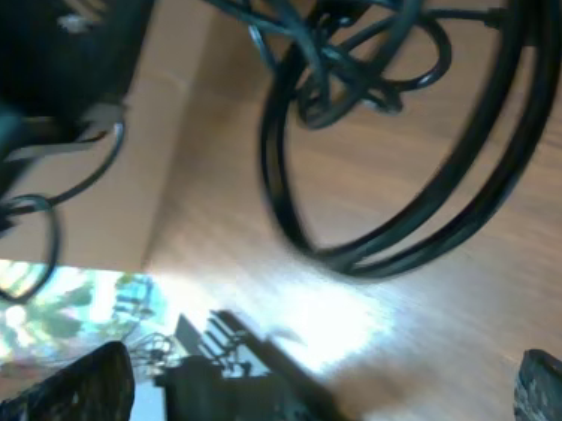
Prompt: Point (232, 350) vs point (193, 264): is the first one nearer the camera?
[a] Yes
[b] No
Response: [a] Yes

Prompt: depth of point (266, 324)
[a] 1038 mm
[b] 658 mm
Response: [b] 658 mm

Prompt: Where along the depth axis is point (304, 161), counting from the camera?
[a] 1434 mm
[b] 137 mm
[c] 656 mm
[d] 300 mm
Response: [c] 656 mm

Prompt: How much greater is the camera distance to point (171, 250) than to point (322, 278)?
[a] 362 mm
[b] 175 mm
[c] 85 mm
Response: [a] 362 mm

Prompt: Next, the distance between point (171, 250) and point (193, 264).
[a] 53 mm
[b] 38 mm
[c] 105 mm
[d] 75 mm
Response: [c] 105 mm

